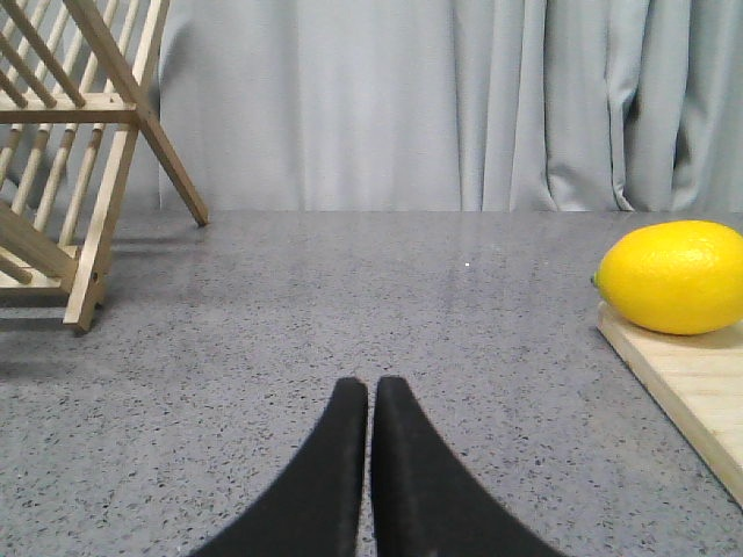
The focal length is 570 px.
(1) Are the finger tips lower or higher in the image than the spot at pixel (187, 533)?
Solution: higher
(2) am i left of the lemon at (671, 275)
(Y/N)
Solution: Y
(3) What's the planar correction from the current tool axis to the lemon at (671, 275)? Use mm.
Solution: right by 168, down by 50
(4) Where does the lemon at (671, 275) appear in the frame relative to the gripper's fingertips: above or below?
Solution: above
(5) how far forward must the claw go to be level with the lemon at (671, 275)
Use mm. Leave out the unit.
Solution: 194
